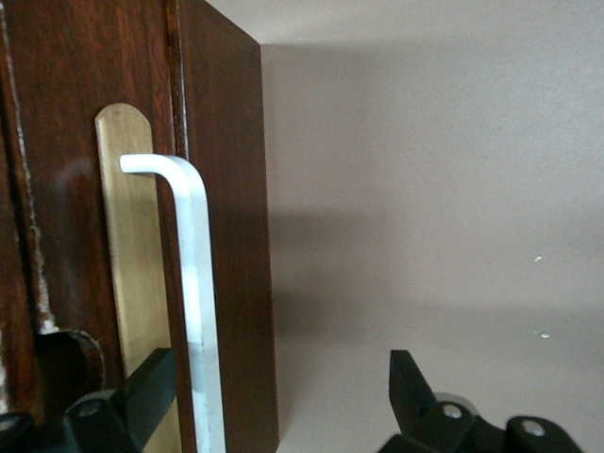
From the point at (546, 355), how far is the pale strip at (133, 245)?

27.4 centimeters

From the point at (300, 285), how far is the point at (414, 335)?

9.8 centimeters

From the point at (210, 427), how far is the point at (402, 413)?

8.3 centimeters

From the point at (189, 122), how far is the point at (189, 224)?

7.3 centimeters

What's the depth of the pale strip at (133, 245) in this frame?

15.8 centimeters

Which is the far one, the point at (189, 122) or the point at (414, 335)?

the point at (414, 335)

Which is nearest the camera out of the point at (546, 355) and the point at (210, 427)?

the point at (210, 427)

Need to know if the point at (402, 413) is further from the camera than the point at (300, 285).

no

